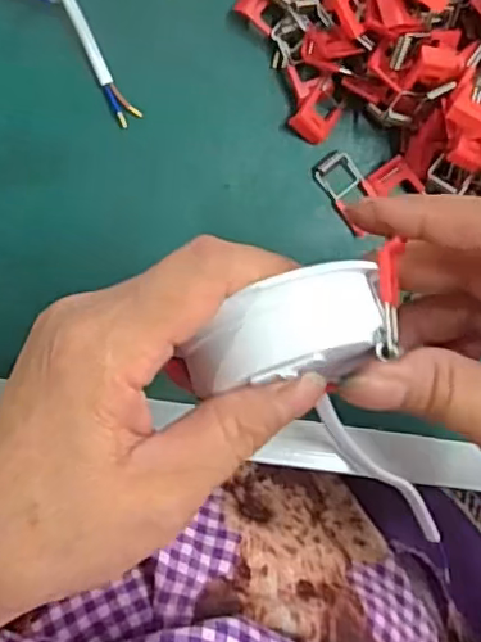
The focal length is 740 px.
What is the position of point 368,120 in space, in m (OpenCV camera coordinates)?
(0.058, -0.092, 0.334)

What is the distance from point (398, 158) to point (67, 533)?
217 mm

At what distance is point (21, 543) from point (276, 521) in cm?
17.7

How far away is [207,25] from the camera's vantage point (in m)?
0.32

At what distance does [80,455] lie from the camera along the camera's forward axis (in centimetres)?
19.6

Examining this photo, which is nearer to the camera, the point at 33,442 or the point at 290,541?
the point at 33,442

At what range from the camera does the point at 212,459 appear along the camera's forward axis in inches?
8.46

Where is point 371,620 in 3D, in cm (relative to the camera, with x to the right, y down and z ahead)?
(5.3, 12.3, 34.5)

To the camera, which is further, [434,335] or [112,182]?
[112,182]

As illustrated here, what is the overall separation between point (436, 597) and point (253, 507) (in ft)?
0.39

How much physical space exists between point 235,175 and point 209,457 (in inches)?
5.89

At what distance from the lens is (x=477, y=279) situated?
24.1cm

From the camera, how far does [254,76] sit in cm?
32.4

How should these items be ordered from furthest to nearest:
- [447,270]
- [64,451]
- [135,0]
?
[135,0]
[447,270]
[64,451]

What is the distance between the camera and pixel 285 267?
0.703ft

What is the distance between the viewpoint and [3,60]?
0.30 metres

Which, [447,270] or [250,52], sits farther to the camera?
[250,52]

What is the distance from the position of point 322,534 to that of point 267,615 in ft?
0.20

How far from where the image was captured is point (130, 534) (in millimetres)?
205

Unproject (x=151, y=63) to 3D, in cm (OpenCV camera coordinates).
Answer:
(-3.9, -11.4, 31.4)

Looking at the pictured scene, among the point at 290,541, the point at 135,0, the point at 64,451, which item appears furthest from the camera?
the point at 290,541

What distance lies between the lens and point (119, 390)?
197 mm

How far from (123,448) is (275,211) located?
151 mm
